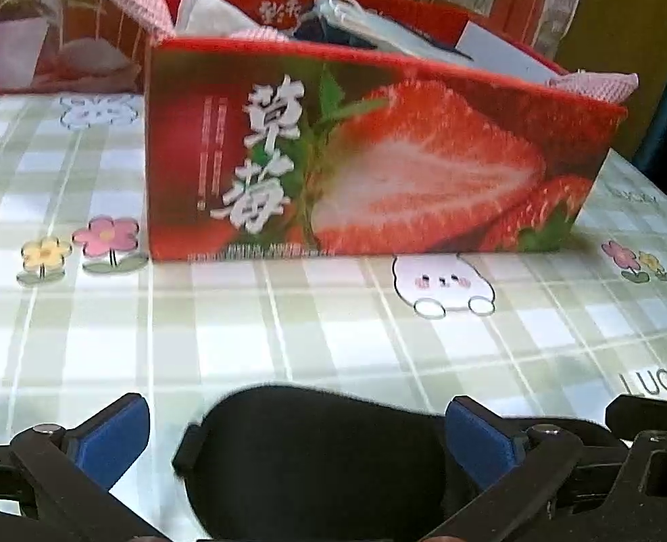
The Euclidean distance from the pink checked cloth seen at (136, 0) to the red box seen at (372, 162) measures 14.4 centimetres.
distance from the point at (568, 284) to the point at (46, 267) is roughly 33.8 centimetres
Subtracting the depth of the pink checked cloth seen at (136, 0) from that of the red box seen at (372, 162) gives 6.9 centimetres.
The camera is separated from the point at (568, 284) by 33.4 centimetres.
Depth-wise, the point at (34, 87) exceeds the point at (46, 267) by 22.9 centimetres.
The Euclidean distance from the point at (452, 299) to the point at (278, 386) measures 13.0 centimetres.
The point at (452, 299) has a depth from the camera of 29.6 centimetres.
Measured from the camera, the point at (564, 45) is 59.9 centimetres away.
